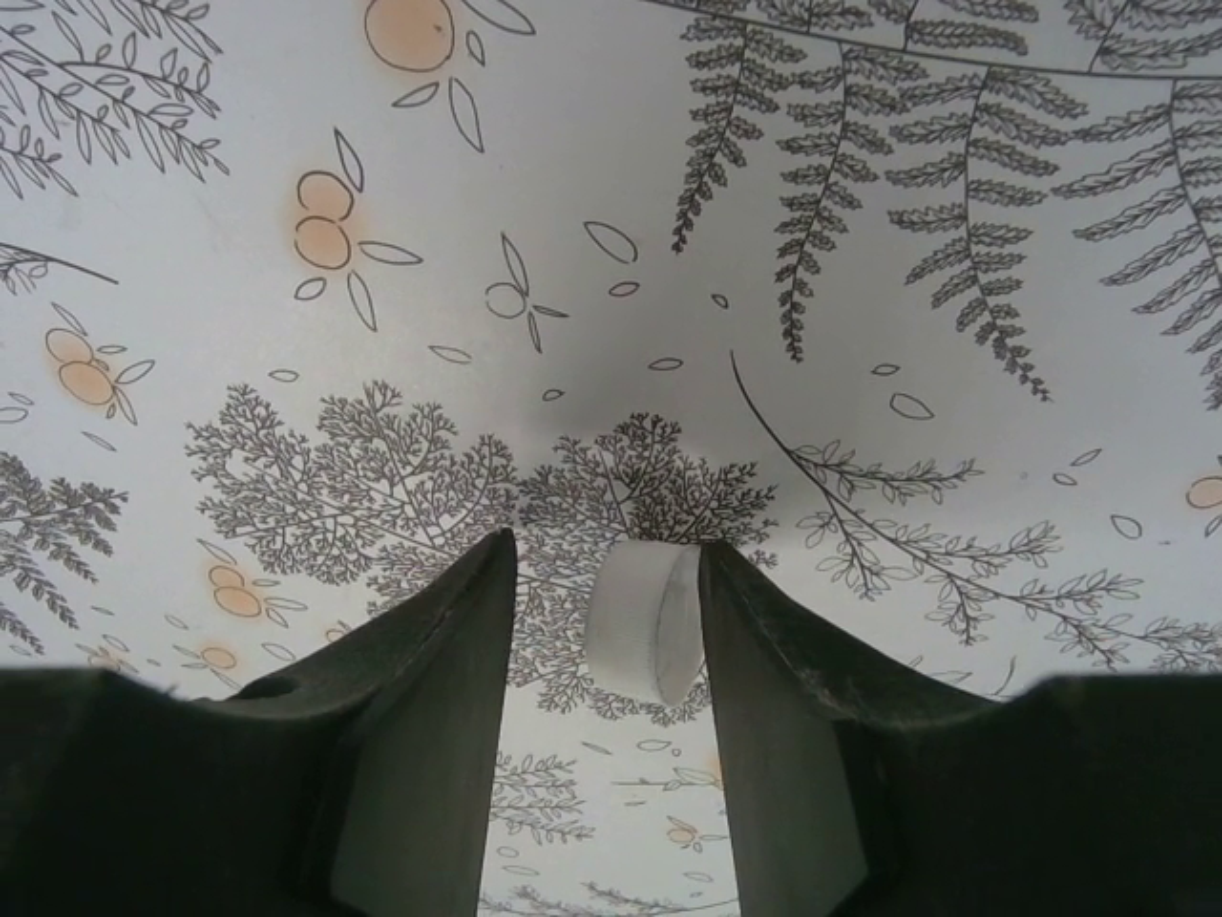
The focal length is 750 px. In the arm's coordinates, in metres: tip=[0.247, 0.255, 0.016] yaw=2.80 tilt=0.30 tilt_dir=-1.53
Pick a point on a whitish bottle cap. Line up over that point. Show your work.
Whitish bottle cap: at (646, 621)
Where the gripper would land: (605, 552)
Gap right in the image ~ 0.009 m
Gap up in the image ~ -0.001 m
Image right, in the arm's axes = (cos(yaw), sin(yaw)) = (cos(2.80), sin(2.80)) = (-0.942, 0.335)
Image up, in the arm's axes = (-sin(yaw), cos(yaw)) = (-0.335, -0.942)
Move = gap right * image right + gap up * image up = 0.009 * (-0.942, 0.335) + (-0.001) * (-0.335, -0.942) = (-0.008, 0.004) m
New position = tip + move = (0.247, 0.255) + (-0.008, 0.004) = (0.239, 0.259) m
Length of the move = sqrt((-0.008)**2 + 0.004**2) = 0.009 m
Lined up before moving (within 0.02 m)? 0.009 < 0.02, so yes
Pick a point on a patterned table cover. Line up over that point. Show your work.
Patterned table cover: at (898, 230)
Where the gripper would land: (605, 552)
Gap right in the image ~ 0.044 m
Gap up in the image ~ 0.064 m
Image right, in the arm's axes = (cos(yaw), sin(yaw)) = (cos(2.80), sin(2.80)) = (-0.942, 0.335)
Image up, in the arm's axes = (-sin(yaw), cos(yaw)) = (-0.335, -0.942)
Move = gap right * image right + gap up * image up = 0.044 * (-0.942, 0.335) + 0.064 * (-0.335, -0.942) = (-0.063, -0.046) m
New position = tip + move = (0.247, 0.255) + (-0.063, -0.046) = (0.184, 0.209) m
Length of the move = sqrt((-0.063)**2 + (-0.046)**2) = 0.078 m
Lined up before moving (within 0.02 m)? 0.078 >= 0.02, so no
